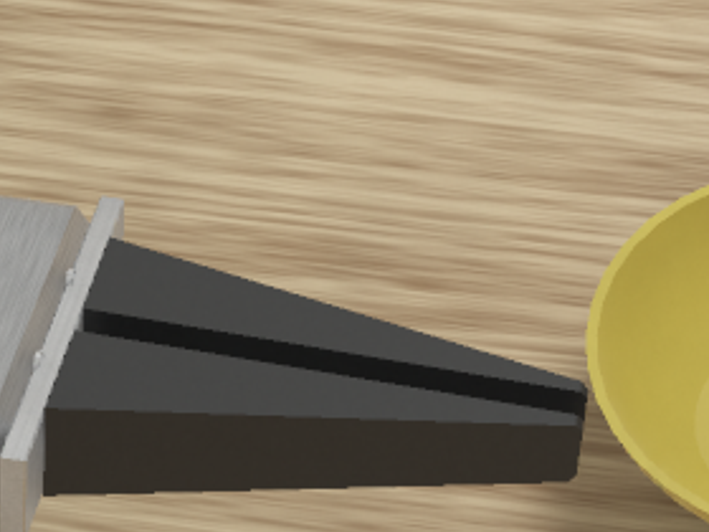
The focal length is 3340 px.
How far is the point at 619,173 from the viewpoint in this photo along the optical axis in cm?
100.4

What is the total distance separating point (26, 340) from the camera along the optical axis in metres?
0.736

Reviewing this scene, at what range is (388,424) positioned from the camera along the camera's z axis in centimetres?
72.8

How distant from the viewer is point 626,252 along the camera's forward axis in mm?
931
